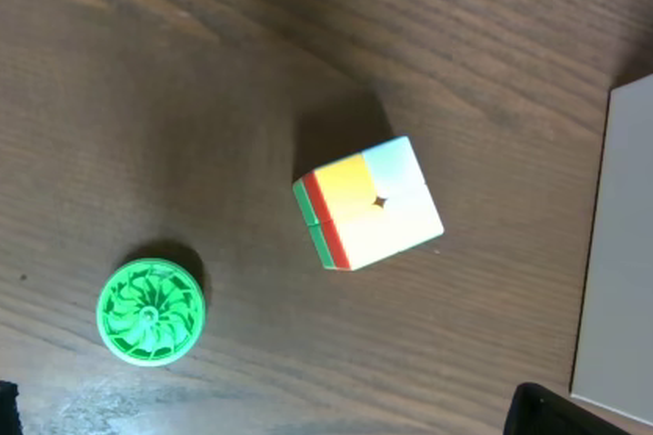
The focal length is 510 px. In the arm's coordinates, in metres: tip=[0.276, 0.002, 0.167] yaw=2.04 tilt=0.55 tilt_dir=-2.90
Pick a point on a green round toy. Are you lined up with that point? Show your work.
Green round toy: at (149, 309)
Spot straight below the gripper: (206, 319)
Gap right in the picture ≈ -0.028 m
Gap up in the picture ≈ 0.007 m
Picture right, in the arm's axes = (cos(yaw), sin(yaw)) = (cos(2.04), sin(2.04)) = (-0.452, 0.892)
Picture up, in the arm's axes = (-sin(yaw), cos(yaw)) = (-0.892, -0.452)
Move = gap right × picture right + gap up × picture up = -0.028 × (-0.452, 0.892) + 0.007 × (-0.892, -0.452) = (0.006, -0.028) m
New position = tip + move = (0.276, 0.002) + (0.006, -0.028) = (0.282, -0.026) m
Length of the move = √(0.006² + (-0.028)²) = 0.029 m
Lined up (within 0.02 m)? 0.029 ≥ 0.02, so no
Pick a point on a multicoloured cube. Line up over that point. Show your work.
Multicoloured cube: at (365, 201)
Spot straight below the gripper: (206, 319)
Gap right in the picture ≈ 0.069 m
Gap up in the picture ≈ 0.058 m
Picture right, in the arm's axes = (cos(yaw), sin(yaw)) = (cos(2.04), sin(2.04)) = (-0.452, 0.892)
Picture up, in the arm's axes = (-sin(yaw), cos(yaw)) = (-0.892, -0.452)
Move = gap right × picture right + gap up × picture up = 0.069 × (-0.452, 0.892) + 0.058 × (-0.892, -0.452) = (-0.083, 0.035) m
New position = tip + move = (0.276, 0.002) + (-0.083, 0.035) = (0.193, 0.037) m
Length of the move = √((-0.083)² + 0.035²) = 0.090 m
Already lined up (within 0.02 m)? 0.090 ≥ 0.02, so no
